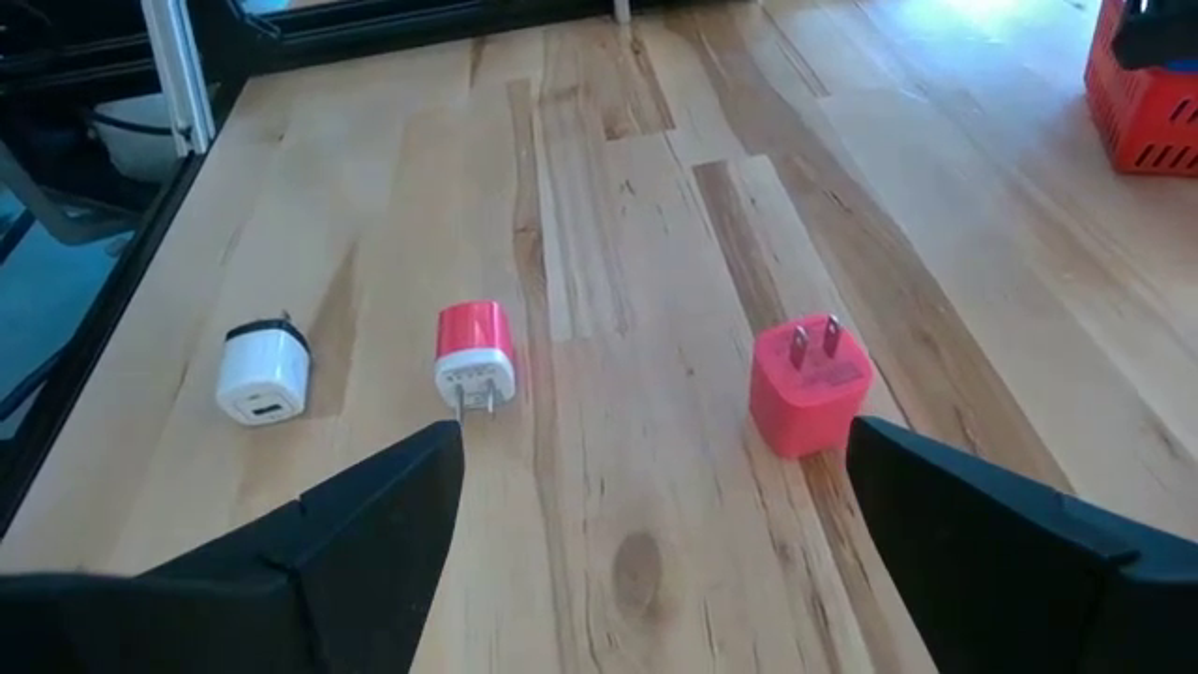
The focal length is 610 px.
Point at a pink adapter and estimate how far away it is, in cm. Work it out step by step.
Pixel: (809, 382)
Opposite edges: (749, 399), (874, 371)
Apparent size = √((874 − 749)² + (399 − 371)²) = 128 px
Actual size ≈ 4.4 cm
Depth = focal length × actual size ÷ apparent size = 610 × 4.4 ÷ 128 = 21.0 cm
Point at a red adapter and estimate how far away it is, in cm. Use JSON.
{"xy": [472, 352], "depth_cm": 23.6}
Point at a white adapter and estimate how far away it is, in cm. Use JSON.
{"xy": [264, 367], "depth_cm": 24.7}
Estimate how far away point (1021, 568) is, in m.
0.069
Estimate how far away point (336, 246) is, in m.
0.337
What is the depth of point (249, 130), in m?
0.432
